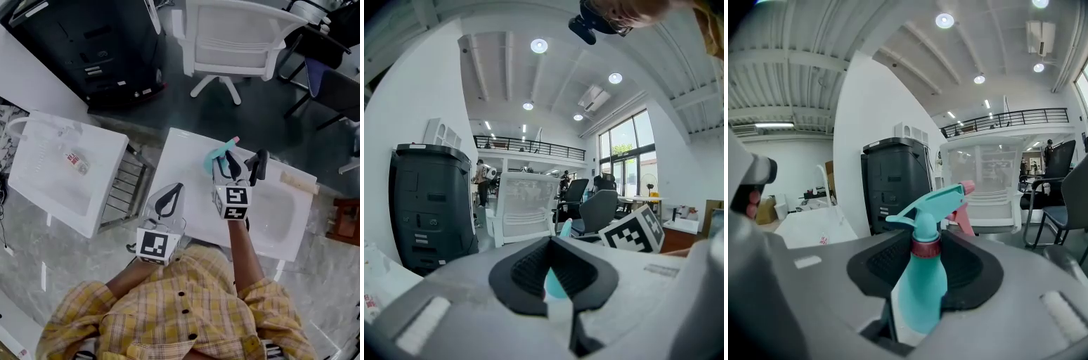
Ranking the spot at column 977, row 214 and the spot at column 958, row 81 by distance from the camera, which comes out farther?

spot at column 958, row 81

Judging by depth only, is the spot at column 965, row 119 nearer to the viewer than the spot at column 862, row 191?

No.

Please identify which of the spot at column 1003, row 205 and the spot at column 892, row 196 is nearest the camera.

spot at column 1003, row 205

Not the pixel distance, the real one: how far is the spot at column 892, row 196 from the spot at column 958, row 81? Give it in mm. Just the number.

6137

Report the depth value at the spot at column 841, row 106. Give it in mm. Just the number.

824

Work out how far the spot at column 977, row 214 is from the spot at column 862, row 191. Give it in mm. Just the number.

989

